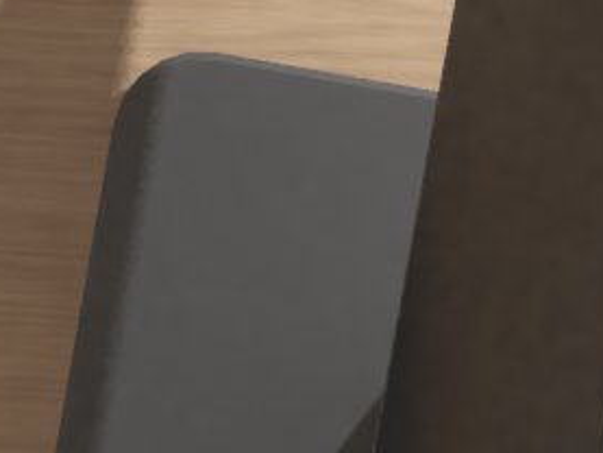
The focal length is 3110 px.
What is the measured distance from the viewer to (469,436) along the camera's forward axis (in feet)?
2.050

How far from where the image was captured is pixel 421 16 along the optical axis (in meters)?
0.885

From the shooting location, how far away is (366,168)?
0.879 metres

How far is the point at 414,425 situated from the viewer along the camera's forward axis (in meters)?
0.722

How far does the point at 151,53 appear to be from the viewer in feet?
2.894

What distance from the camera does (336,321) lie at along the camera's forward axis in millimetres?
883
